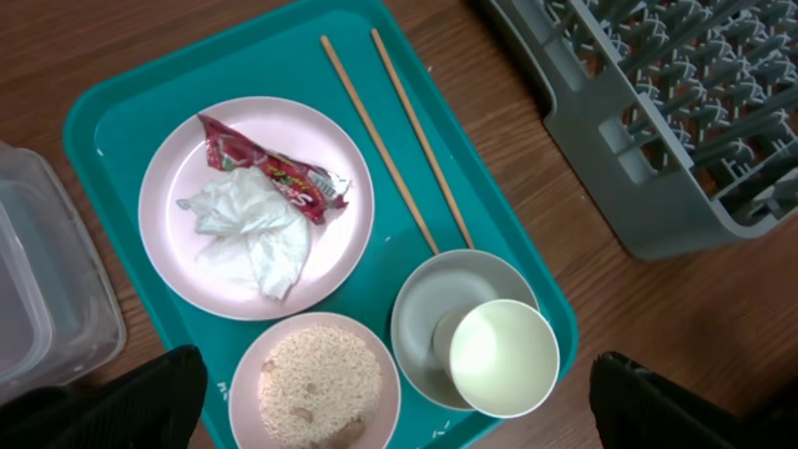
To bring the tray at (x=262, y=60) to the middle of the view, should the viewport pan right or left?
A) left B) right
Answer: A)
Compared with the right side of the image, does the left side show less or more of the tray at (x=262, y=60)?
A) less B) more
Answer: B)
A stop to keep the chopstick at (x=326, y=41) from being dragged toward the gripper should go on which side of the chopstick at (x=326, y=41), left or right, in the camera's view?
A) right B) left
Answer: A)
